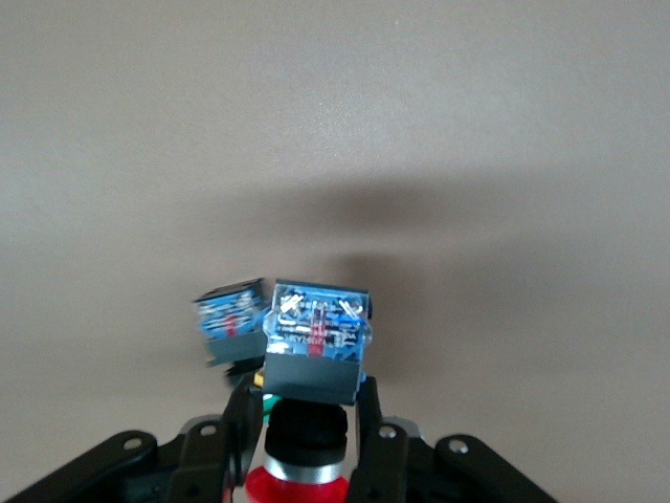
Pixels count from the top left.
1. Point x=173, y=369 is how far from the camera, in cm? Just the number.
26.6
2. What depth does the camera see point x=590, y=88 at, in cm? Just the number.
20.4
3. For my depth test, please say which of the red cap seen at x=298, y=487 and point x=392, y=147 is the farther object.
point x=392, y=147
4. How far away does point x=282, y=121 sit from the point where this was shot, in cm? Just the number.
22.4
